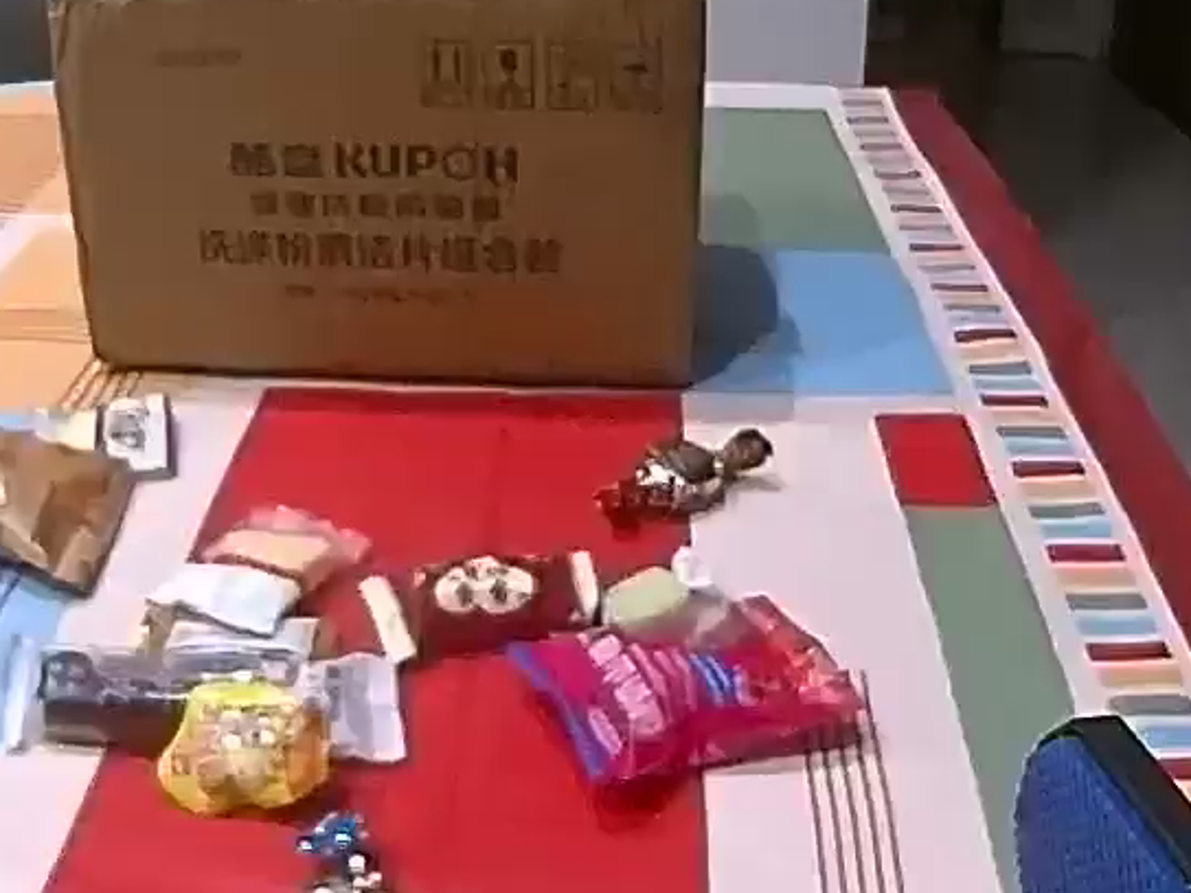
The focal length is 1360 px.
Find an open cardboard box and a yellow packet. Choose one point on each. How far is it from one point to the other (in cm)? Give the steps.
Open cardboard box: at (378, 172), depth ≈ 47.6 cm
Yellow packet: at (246, 742), depth ≈ 32.2 cm
Offset in the image plane ≈ 15.9 cm
Depth offset = 47.6 − 32.2 = 15.4 cm
Total distance = √(offset in the image plane² + depth offset²) = √(15.9² + 15.4²) = 22.1 cm
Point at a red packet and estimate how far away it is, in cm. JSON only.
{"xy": [496, 600], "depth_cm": 37.4}
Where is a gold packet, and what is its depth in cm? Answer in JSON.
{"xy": [3, 499], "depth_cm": 40.4}
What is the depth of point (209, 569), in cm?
39.8
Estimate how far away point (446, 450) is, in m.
0.476
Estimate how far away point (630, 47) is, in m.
0.444
